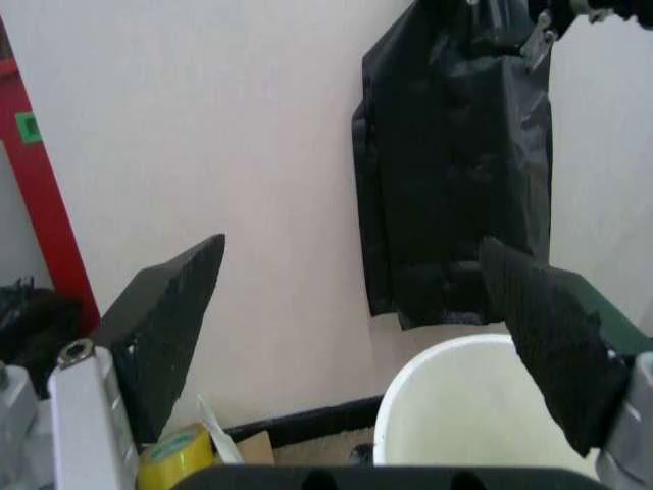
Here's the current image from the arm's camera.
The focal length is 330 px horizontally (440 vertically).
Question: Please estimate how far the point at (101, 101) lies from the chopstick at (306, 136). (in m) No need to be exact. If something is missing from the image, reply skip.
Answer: skip

